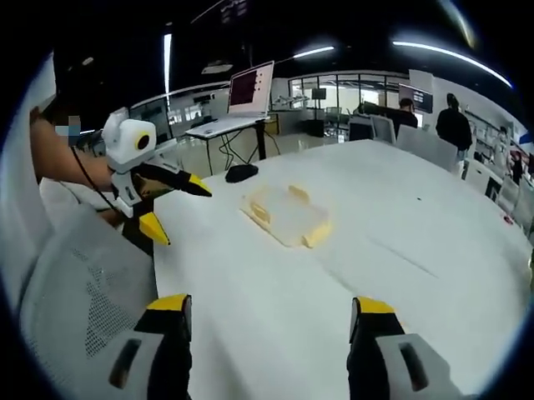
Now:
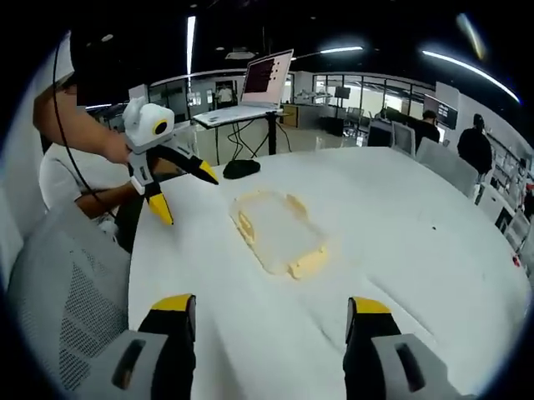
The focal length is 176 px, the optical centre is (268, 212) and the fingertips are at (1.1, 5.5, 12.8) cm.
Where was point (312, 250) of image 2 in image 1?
[319, 225]
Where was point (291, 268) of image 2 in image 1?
[306, 240]
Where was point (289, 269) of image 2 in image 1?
[304, 241]
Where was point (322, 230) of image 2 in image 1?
[324, 209]
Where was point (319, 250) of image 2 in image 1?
[325, 224]
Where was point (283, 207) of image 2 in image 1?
[286, 197]
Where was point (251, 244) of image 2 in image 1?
[266, 227]
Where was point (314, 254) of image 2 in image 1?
[321, 228]
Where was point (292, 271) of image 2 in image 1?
[307, 242]
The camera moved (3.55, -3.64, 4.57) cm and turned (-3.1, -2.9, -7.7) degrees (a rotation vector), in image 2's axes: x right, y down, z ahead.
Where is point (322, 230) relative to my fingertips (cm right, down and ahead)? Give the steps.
Match in image 1: (324, 209)
Lens distortion: small
Corrected for the turn = (324, 209) rotated by (3.1, 2.9, 7.7) degrees = (335, 208)
Shift in y = 208 - 230 = -22 px
Pixels from centre = 208 - 212 = -4 px
Depth = (focal length · move down - pixels from centre · move ahead) / shift = (176 · (-3.64) - (-4) · 4.57) / (-22) = (-640.64 - (-18.28)) / (-22) = -622.36 / (-22) = 28.3 cm
Right of the camera ≈ 9.1 cm
Down from the camera ≈ 3.0 cm
Offset = (right, down, depth) - fingertips = (9.1, 3.0, 28.3) - (1.1, 5.5, 12.8) = (8.0, -2.5, 15.5) cm
Would the fingertips close on that exact spot? no
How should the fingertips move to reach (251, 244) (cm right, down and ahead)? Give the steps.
Match in image 1: (266, 227)
Lens distortion: small
Corrected for the turn = (266, 227) rotated by (3.1, 2.9, 7.7) degrees = (274, 218)
Shift in y = 218 - 244 = -26 px
Pixels from centre = 218 - 212 = 6 px
Depth = (focal length · move down - pixels from centre · move ahead) / shift = (176 · (-3.64) - 6 · 4.57) / (-26) = (-640.64 - 27.42) / (-26) = -668.06 / (-26) = 25.7 cm
Right of the camera ≈ -2.4 cm
Down from the camera ≈ 4.8 cm
Offset = (right, down, depth) - fingertips = (-2.4, 4.8, 25.7) - (1.1, 5.5, 12.8) = (-3.5, -0.7, 12.9) cm
Would the fingertips close on that exact spot? no
